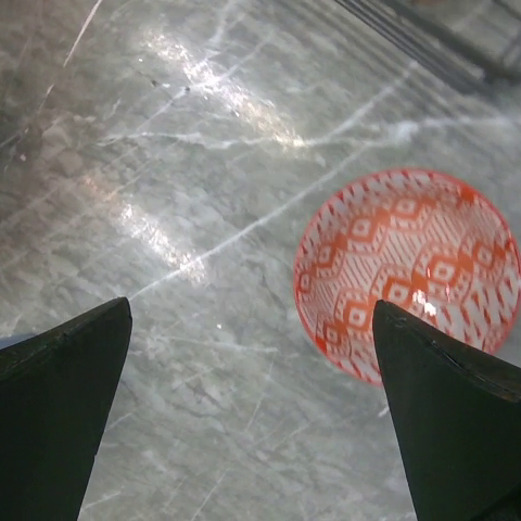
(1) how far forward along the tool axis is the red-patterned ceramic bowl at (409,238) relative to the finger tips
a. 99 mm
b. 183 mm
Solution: a
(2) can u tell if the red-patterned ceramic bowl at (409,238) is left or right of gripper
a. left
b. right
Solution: b
